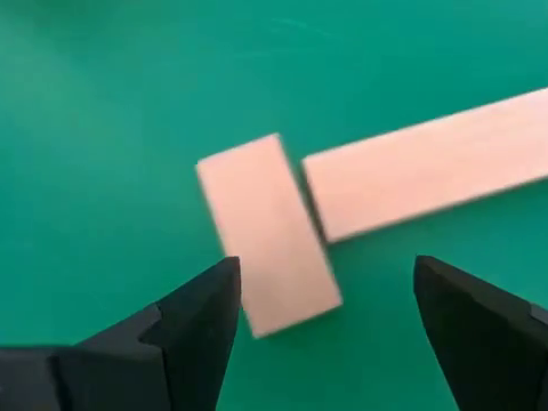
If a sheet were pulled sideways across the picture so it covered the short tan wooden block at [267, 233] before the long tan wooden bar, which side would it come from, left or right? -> left
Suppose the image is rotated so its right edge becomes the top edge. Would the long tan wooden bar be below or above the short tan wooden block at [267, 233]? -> above
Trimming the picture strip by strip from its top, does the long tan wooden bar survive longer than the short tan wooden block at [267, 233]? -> no
